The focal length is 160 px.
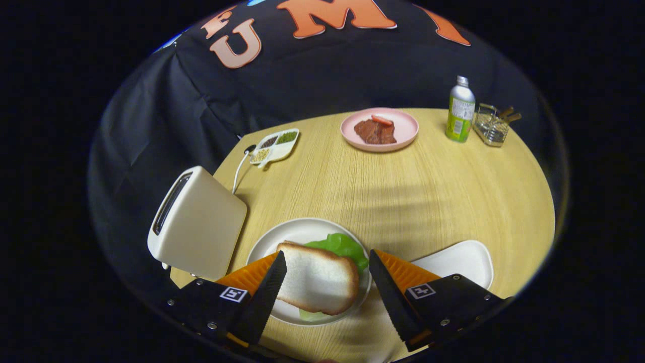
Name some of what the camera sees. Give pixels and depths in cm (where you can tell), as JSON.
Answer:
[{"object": "white oval tray", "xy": [461, 262]}, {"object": "round white plate", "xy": [302, 232], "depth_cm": 26.9}, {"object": "white bread slice", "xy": [318, 277], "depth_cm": 18.3}, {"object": "cream boxy toaster", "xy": [199, 224], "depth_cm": 20.8}, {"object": "round light-wood desk", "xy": [428, 201], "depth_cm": 24.6}]

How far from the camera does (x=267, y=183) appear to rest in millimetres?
400

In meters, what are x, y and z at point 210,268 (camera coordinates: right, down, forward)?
(-0.212, 0.168, 0.210)

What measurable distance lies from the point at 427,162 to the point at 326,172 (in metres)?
0.22

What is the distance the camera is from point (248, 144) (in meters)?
0.62

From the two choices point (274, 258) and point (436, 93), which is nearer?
point (274, 258)

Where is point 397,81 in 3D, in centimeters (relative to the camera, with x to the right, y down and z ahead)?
(25.0, -43.4, 42.7)

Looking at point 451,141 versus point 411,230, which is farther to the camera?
point 451,141

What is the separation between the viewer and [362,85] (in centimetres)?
48.8

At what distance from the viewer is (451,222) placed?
20.9 cm

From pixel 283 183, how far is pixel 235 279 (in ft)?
1.02

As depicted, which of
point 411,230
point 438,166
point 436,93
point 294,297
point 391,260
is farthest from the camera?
point 436,93

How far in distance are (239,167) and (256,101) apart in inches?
19.48

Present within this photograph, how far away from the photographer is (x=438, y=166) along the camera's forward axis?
0.28m

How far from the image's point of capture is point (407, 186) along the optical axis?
0.915 feet

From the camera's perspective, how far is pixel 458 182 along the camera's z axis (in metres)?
0.24

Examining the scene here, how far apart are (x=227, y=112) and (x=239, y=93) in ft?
0.59

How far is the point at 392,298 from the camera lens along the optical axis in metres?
0.08
